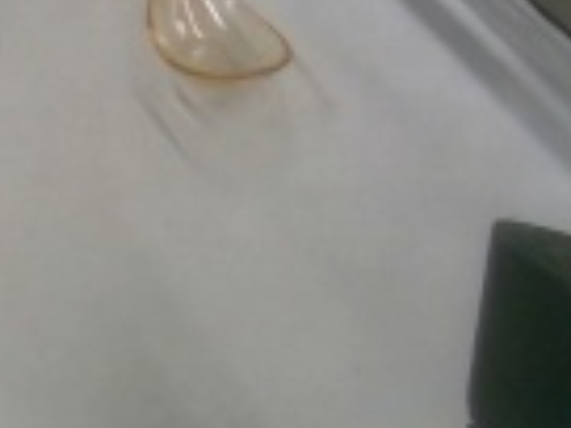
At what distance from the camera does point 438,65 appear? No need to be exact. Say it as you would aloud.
twenty-one centimetres
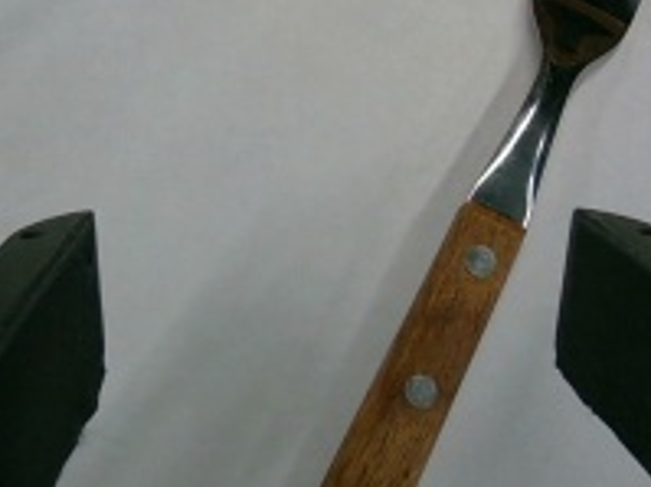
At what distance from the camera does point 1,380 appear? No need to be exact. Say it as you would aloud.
seven centimetres
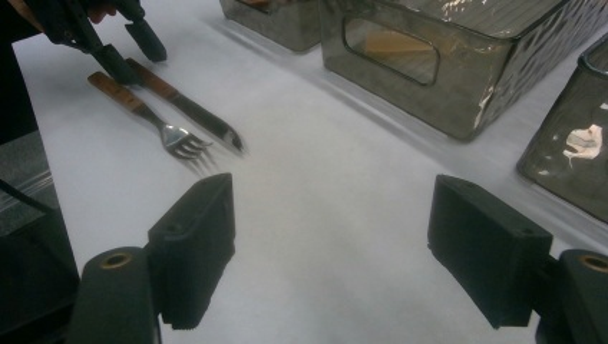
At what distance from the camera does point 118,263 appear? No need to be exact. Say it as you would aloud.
six centimetres
